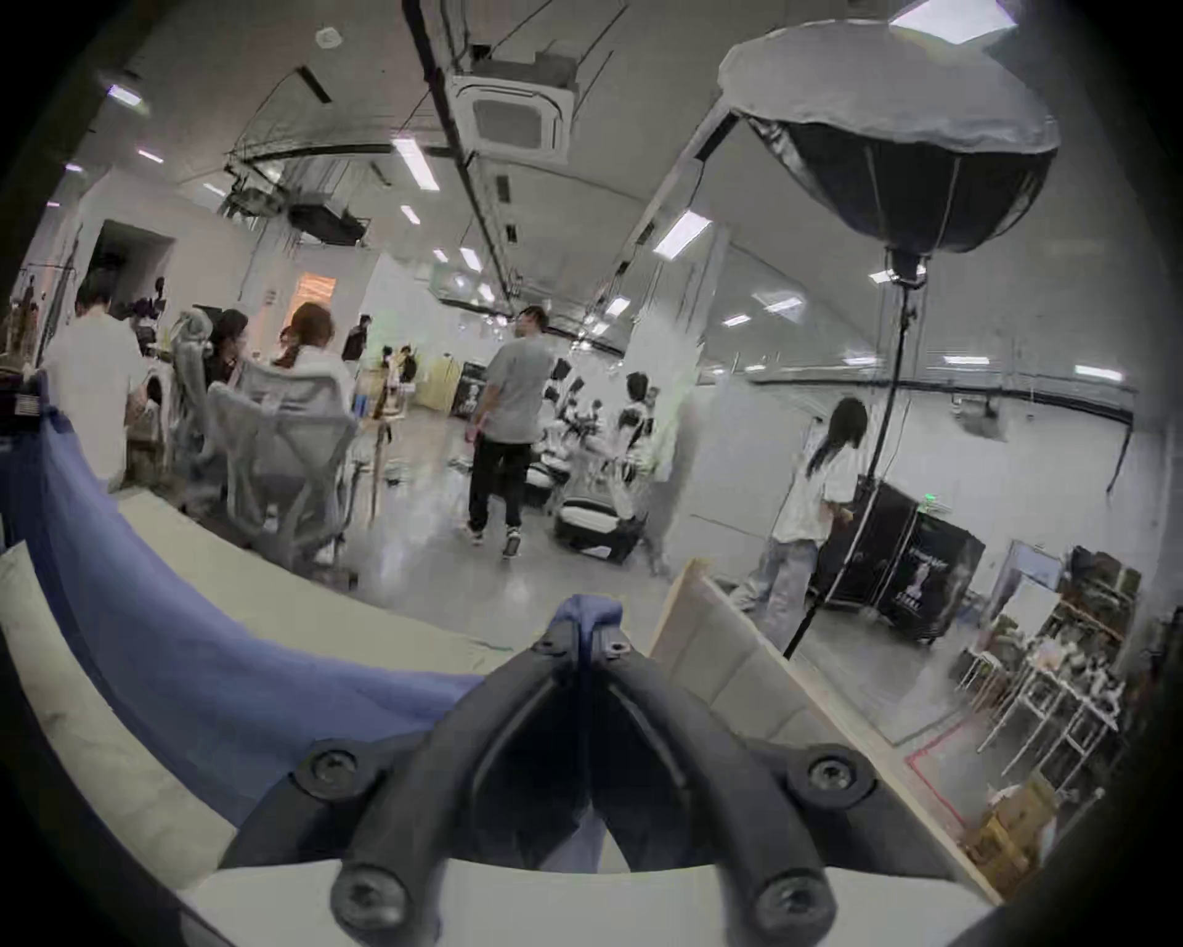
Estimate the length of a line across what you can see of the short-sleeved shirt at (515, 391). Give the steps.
True span ~ 69.0 cm
Edges: (506, 443), (526, 337)
Span in pixels = sqrt((526 - 506)**2 + (443 - 337)**2) = 108 px
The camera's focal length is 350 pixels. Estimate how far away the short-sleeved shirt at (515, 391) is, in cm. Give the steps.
Depth = focal length * true span / span in pixels = 350 * 69.0 / 108 = 223.6 cm
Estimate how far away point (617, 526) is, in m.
2.778
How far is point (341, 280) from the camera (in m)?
4.603
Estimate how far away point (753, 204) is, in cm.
373.8
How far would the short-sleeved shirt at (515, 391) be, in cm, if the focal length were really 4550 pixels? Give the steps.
Depth = focal length * true span / span in pixels = 4550 * 69.0 / 108 = 2906.9 cm
